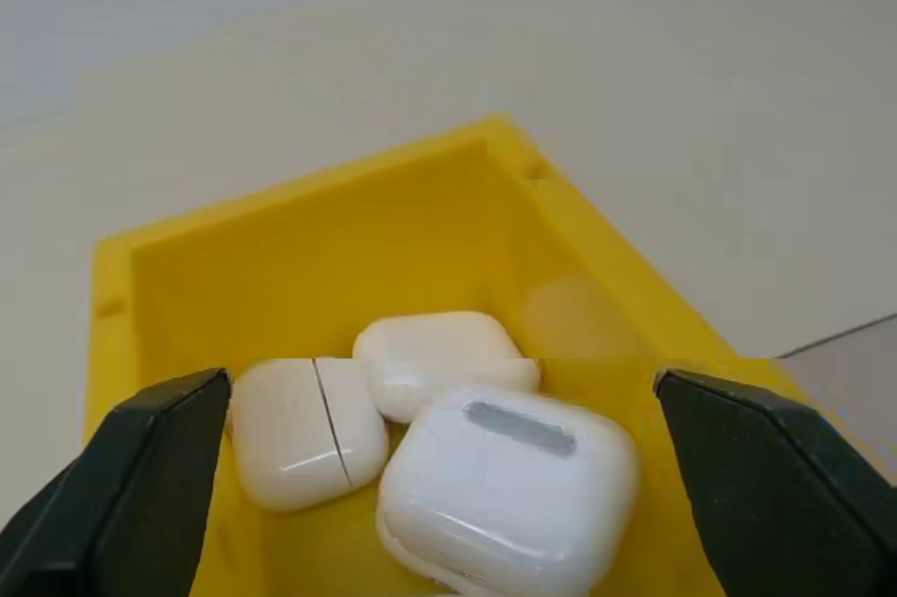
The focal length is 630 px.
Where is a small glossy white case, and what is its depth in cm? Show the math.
Pixel: (506, 498)
Endpoints: (403, 442), (616, 549)
Size in pixels = √((616 - 403)² + (549 - 442)²) = 238 px
Physical size ≈ 5.1 cm
Distance = focal length × physical size / size in pixels = 630 × 5.1 / 238 = 13.5 cm
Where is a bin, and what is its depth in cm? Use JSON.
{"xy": [497, 210], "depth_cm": 17.3}
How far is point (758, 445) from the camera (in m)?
0.075
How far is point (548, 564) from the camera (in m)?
0.123
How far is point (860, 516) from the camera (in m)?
0.061
